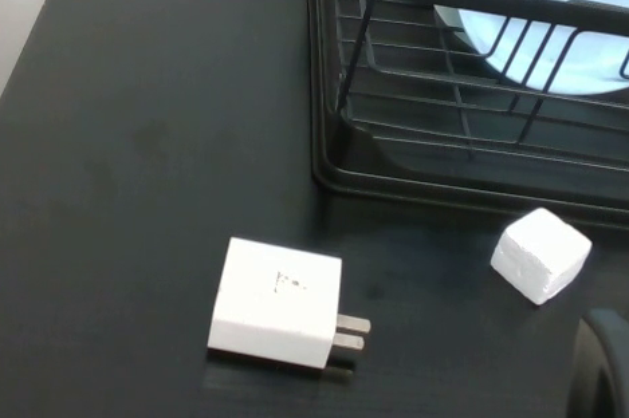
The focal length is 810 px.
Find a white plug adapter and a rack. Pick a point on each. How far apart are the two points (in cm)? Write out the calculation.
White plug adapter: pixel (279, 294), depth ≈ 34.7 cm
Rack: pixel (449, 119), depth ≈ 49.7 cm
Difference across the image ≈ 12.7 cm
Depth difference = 49.7 - 34.7 = 15.0 cm
Distance = √(difference across the image² + depth difference²) = √(12.7² + 15.0²) = 19.7 cm
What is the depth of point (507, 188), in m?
0.455
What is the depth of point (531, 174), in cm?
46.4
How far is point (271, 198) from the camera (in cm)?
43.4
